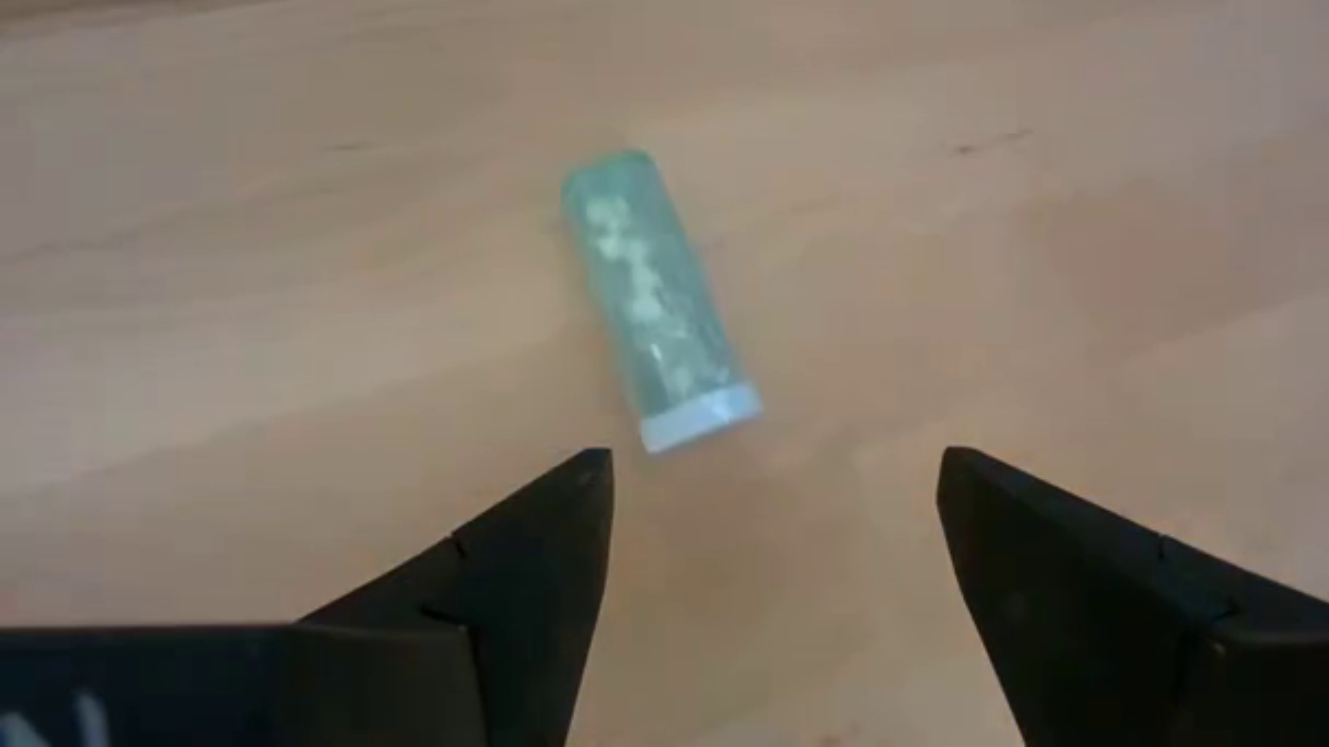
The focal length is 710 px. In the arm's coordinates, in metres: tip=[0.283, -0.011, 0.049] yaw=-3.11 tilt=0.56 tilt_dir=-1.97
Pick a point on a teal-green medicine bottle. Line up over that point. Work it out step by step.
Teal-green medicine bottle: pixel (692, 395)
Spot straight below the gripper: (689, 479)
Error right in the picture ≈ -0.003 m
Error up in the picture ≈ 0.018 m
Picture right, in the arm's axes = (cos(yaw), sin(yaw)) = (cos(-3.11), sin(-3.11)) = (-1.000, -0.032)
Picture up, in the arm's axes = (-sin(yaw), cos(yaw)) = (0.032, -1.000)
Move = error right × picture right + error up × picture up = -0.003 × (-1.000, -0.032) + 0.018 × (0.032, -1.000) = (0.004, -0.018) m
New position = tip + move = (0.283, -0.011) + (0.004, -0.018) = (0.287, -0.029) m
Distance to move = √(0.004² + (-0.018)²) = 0.018 m
Already lined up (within 0.02 m)? 0.018 < 0.02, so yes
